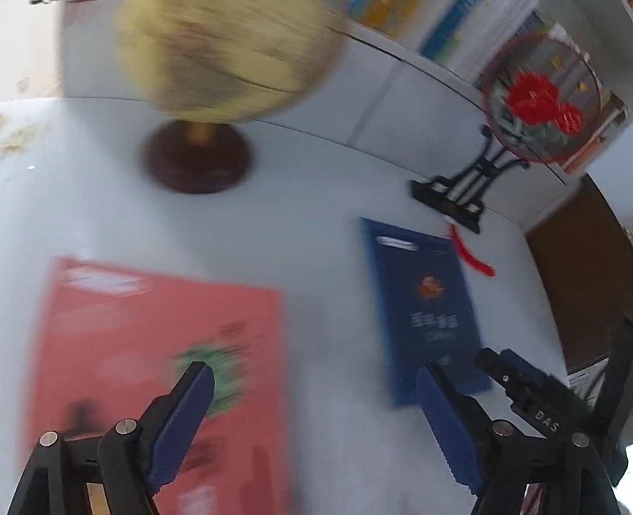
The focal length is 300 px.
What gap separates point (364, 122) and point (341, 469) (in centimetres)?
43.4

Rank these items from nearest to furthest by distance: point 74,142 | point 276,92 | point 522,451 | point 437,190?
point 522,451 → point 276,92 → point 74,142 → point 437,190

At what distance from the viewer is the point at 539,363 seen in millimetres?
387

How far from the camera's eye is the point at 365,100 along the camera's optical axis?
38.2cm

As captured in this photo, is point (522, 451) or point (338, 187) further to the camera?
point (338, 187)

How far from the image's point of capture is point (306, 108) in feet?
1.274

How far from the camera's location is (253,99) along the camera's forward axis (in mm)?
184

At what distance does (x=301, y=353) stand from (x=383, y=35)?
0.386 metres

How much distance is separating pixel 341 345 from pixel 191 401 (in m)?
0.196

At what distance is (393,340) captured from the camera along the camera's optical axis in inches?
11.24

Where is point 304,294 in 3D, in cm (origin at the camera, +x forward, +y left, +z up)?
(27.9, 1.1, -3.4)

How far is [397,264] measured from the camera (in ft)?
1.130

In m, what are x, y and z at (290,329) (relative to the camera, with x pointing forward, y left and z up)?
(0.254, 0.022, -0.062)

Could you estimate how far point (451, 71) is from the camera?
0.366m

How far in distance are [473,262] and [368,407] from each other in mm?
300

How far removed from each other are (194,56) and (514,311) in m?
0.536

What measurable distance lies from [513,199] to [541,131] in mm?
266

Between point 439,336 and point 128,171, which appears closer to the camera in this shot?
point 128,171

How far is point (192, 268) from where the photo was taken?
247 mm

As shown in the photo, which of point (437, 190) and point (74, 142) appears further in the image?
point (437, 190)

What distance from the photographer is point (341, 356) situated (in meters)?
0.258

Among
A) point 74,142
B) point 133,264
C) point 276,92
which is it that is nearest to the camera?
point 276,92

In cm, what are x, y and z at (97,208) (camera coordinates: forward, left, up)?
(23.5, 21.4, 5.4)
